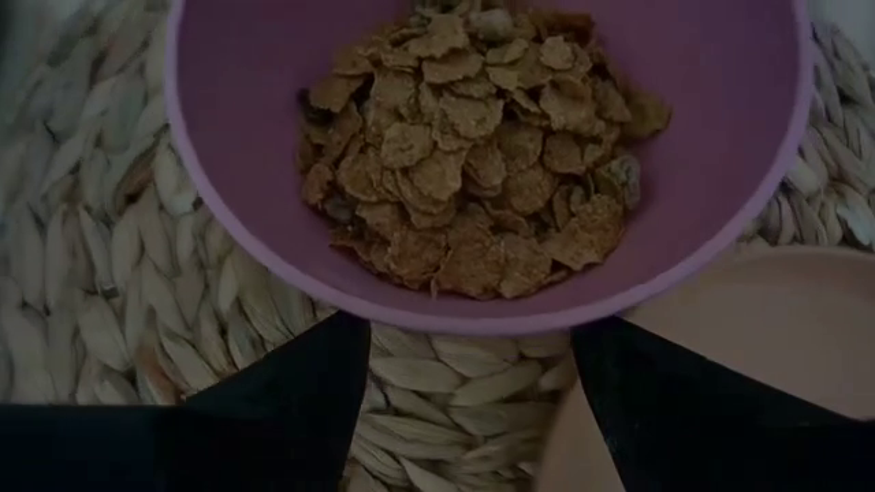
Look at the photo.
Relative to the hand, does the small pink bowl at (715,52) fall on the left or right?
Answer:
Right.
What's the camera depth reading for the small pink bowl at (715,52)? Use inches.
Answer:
4.5 inches.
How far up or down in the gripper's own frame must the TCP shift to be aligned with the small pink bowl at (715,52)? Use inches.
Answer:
2.5 inches up.
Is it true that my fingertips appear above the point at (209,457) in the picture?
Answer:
Yes.
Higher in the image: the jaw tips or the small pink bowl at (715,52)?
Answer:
The small pink bowl at (715,52).
